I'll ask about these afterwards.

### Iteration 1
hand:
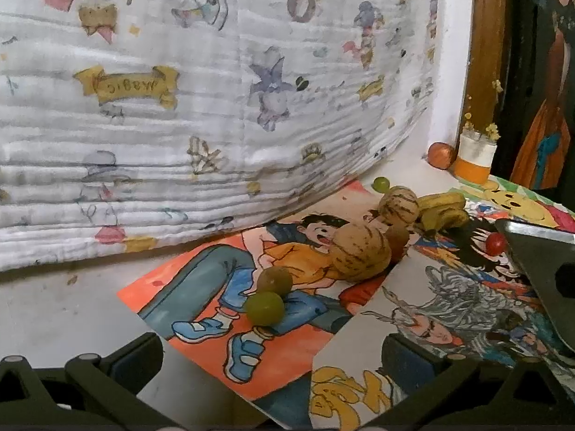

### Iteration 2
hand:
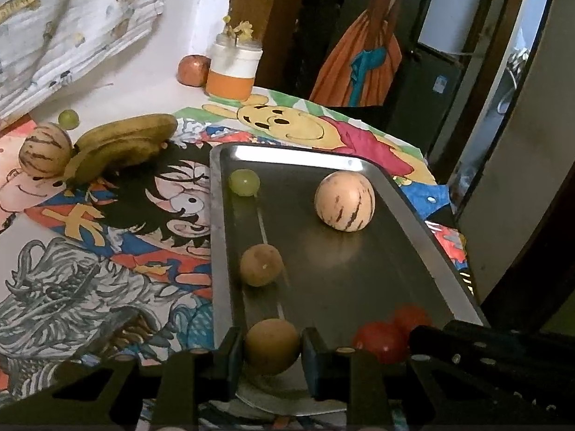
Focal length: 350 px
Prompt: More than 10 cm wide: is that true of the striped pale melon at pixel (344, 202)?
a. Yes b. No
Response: b

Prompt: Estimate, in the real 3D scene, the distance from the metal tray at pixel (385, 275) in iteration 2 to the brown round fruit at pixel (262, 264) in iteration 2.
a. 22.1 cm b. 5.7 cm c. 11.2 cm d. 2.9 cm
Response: c

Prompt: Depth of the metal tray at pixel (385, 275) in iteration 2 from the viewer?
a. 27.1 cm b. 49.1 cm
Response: a

